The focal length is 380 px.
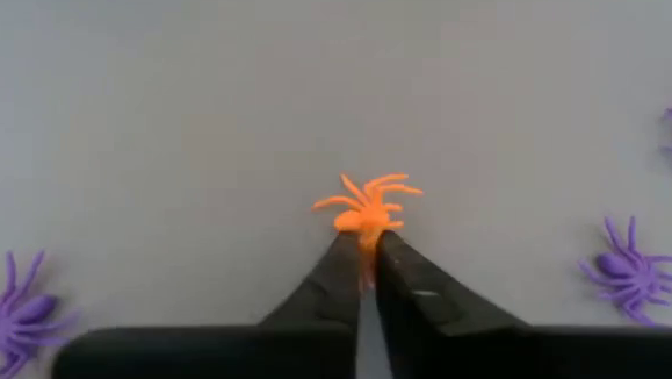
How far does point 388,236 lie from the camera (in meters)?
0.101

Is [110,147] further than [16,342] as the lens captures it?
Yes

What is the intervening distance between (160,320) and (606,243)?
0.137 m

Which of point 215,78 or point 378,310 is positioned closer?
point 378,310

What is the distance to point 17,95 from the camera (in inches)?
4.62

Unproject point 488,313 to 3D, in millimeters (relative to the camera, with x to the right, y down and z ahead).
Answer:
(25, 20, 62)

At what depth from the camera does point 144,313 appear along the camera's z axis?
102 millimetres

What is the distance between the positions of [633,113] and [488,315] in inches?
4.77

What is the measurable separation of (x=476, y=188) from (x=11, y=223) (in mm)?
141

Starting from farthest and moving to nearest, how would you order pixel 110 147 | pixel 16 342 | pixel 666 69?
pixel 666 69
pixel 110 147
pixel 16 342

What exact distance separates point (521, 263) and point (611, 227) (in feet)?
0.109

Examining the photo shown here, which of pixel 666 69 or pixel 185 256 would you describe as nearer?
pixel 185 256

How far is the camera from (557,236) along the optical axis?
0.394 ft

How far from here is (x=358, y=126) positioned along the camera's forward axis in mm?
125

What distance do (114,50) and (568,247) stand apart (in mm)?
162

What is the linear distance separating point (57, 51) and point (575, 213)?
18.0 centimetres

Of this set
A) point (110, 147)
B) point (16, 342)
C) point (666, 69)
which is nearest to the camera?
point (16, 342)

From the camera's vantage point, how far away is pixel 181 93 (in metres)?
0.123

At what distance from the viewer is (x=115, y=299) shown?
0.102 m

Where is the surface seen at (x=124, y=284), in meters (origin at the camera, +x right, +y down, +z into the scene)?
(-0.060, 0.027, 0.104)

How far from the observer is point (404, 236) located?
115 millimetres

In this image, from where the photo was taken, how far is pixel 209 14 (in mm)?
133

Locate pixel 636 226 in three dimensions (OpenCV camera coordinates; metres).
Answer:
(0.098, 0.012, 0.124)
